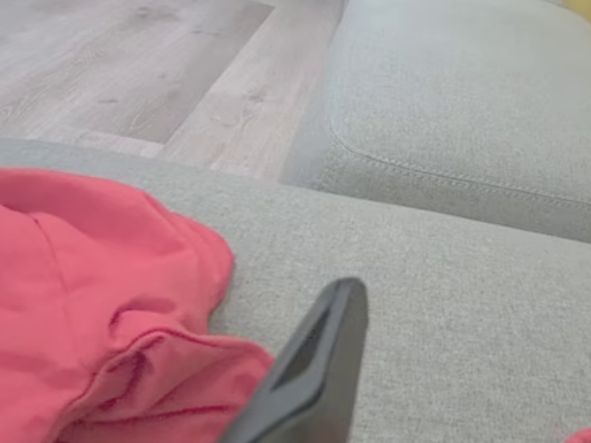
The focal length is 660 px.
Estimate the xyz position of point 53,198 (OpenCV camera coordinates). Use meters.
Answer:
(-0.094, -0.009, 0.303)

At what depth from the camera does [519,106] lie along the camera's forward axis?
67.4cm

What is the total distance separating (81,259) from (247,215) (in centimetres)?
13.5

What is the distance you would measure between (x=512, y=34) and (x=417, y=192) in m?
0.53

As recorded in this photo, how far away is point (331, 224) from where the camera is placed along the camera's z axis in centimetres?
39.6

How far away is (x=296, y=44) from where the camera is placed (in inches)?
79.10

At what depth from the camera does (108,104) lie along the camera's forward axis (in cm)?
141.7

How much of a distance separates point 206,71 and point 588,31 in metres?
0.89

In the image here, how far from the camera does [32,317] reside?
23.0cm

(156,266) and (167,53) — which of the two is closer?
(156,266)

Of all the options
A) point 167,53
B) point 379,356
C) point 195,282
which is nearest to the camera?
point 195,282

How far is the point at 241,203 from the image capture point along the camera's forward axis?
16.14 inches

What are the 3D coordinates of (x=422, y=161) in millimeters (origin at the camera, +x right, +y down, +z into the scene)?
(113, -54, 590)

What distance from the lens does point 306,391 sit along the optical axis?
77mm

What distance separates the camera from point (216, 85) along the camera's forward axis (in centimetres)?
161.1

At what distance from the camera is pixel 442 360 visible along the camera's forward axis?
0.29 metres

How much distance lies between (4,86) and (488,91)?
1.02m

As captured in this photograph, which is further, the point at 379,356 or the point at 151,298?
the point at 379,356

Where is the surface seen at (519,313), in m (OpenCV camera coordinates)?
(0.114, 0.048, 0.327)

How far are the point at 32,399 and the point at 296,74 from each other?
163.3cm

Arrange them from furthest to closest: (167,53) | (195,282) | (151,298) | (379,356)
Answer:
(167,53)
(379,356)
(195,282)
(151,298)

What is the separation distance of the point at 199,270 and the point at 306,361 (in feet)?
0.62
